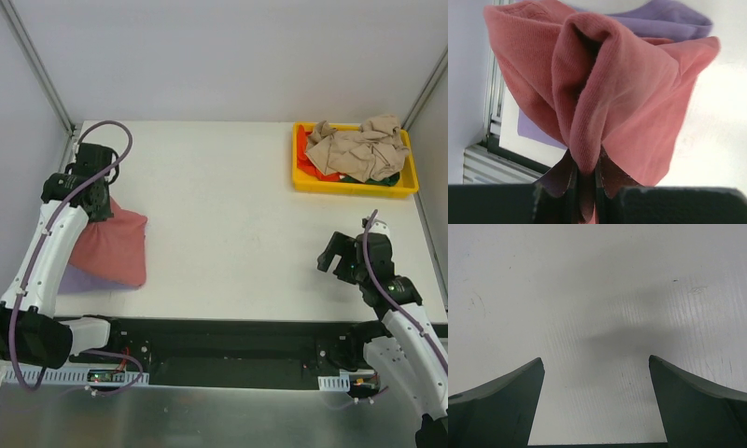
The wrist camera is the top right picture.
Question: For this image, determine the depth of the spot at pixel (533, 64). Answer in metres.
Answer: 0.110

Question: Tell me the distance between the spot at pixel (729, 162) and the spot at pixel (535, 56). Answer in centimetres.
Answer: 33.0

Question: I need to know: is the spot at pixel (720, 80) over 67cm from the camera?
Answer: no

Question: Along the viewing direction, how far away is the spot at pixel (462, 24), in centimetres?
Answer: 33.8

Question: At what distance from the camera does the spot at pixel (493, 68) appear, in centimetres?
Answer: 40.4

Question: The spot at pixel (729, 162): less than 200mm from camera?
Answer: no

